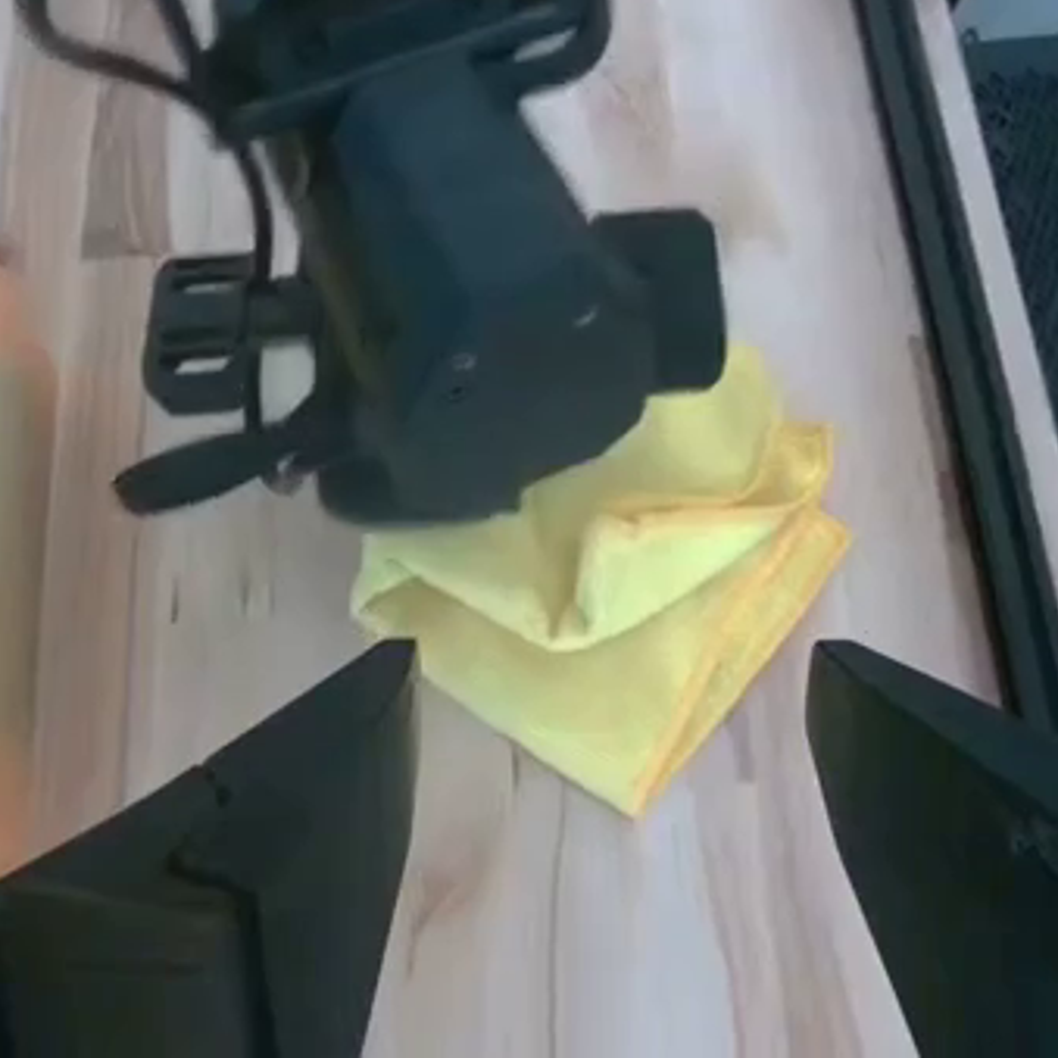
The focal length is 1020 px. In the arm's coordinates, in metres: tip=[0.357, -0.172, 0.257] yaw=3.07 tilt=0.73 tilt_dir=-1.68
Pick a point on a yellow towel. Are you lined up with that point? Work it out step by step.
Yellow towel: at (600, 610)
Where the gripper would land if lowered straight down: (522, 823)
Offset right in the picture ~ 0.022 m
Offset up in the picture ~ 0.061 m
Picture right, in the arm's axes = (cos(yaw), sin(yaw)) = (cos(3.07), sin(3.07)) = (-0.997, 0.072)
Picture up, in the arm's axes = (-sin(yaw), cos(yaw)) = (-0.072, -0.997)
Move = offset right * picture right + offset up * picture up = 0.022 * (-0.997, 0.072) + 0.061 * (-0.072, -0.997) = (-0.026, -0.059) m
Goal = tip + move = (0.357, -0.172) + (-0.026, -0.059) = (0.331, -0.231) m
Length of the move = sqrt((-0.026)**2 + (-0.059)**2) = 0.064 m
Lined up (within 0.02 m)? 0.064 >= 0.02, so no
